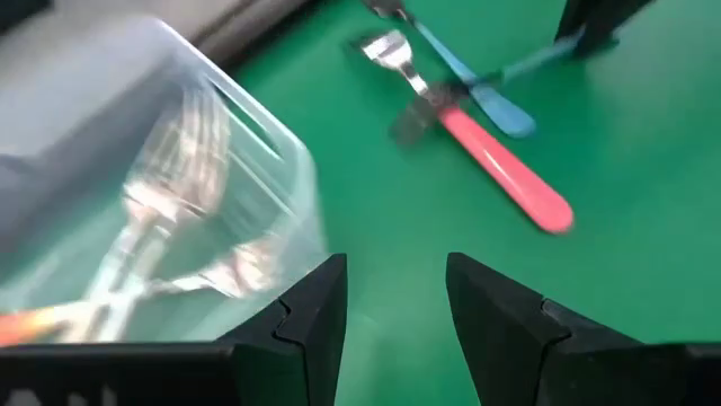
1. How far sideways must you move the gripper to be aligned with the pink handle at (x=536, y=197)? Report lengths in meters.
Right by 0.077 meters
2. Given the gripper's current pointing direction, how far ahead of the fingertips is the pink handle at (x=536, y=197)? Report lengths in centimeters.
Around 7.8 centimeters
